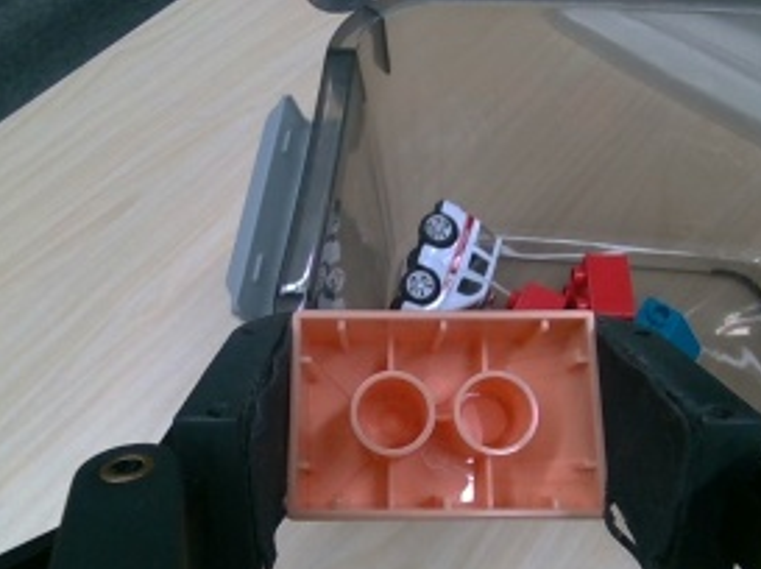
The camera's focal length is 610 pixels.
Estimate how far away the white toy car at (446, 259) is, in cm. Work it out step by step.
Physical size: about 3.8 cm
Opposite edges: (412, 251), (493, 270)
Size in the image = sqrt((493 - 412)^2 + (270 - 251)^2) = 83 px
Distance from the camera = focal length * physical size / size in the image = 610 * 3.8 / 83 = 27.9 cm
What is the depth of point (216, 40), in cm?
40.0
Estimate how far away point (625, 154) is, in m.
0.342
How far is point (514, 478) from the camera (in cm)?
9.2
